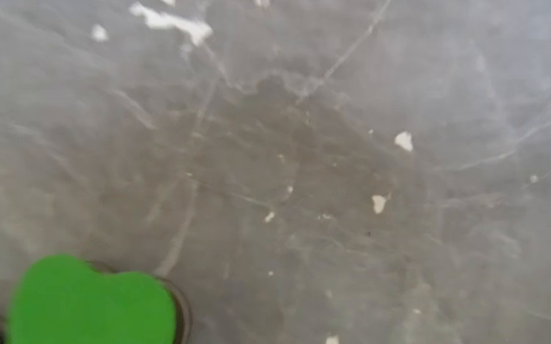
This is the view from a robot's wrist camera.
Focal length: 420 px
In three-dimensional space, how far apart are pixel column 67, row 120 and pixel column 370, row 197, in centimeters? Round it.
9 cm
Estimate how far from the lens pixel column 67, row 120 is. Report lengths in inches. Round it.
5 in
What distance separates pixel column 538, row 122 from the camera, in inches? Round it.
5 in
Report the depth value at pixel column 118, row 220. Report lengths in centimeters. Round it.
11 cm
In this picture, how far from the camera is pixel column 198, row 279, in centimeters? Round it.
11 cm
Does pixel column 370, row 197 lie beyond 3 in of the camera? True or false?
True
